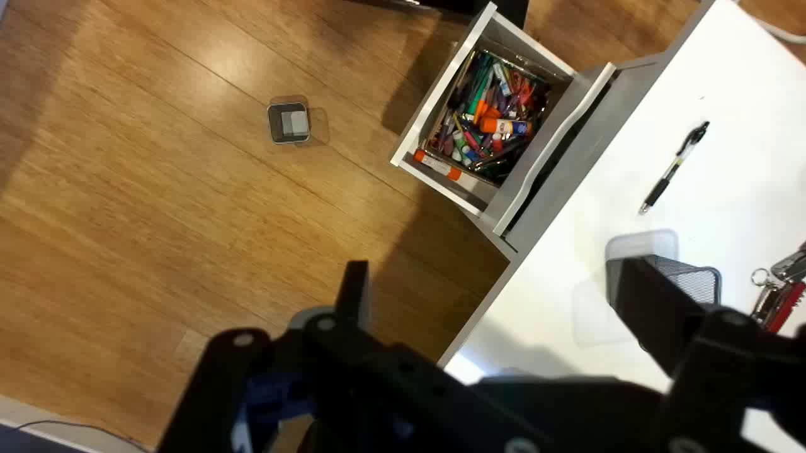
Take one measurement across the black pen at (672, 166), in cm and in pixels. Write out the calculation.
Physical size ≈ 14.2 cm
Opposite edges: (639, 214), (705, 121)
Size in the image = √((705 - 639)² + (214 - 121)²) = 114 px
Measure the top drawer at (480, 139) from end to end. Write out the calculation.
Physical size ≈ 31.8 cm
Opposite edges: (443, 195), (543, 47)
Size in the image = √((543 - 443)² + (195 - 47)²) = 179 px
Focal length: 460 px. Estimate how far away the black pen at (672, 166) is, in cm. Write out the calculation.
Depth = focal length × physical size / size in the image = 460 × 14.2 / 114 = 57.3 cm
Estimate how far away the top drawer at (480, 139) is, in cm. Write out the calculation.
Depth = focal length × physical size / size in the image = 460 × 31.8 / 179 = 81.7 cm
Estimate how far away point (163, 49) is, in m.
1.185
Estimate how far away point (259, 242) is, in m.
1.334
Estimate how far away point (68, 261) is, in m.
1.296
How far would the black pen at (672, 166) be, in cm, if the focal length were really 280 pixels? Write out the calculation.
Depth = focal length × physical size / size in the image = 280 × 14.2 / 114 = 34.9 cm
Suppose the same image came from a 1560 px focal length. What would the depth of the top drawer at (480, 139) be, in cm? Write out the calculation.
Depth = focal length × physical size / size in the image = 1560 × 31.8 / 179 = 277.1 cm
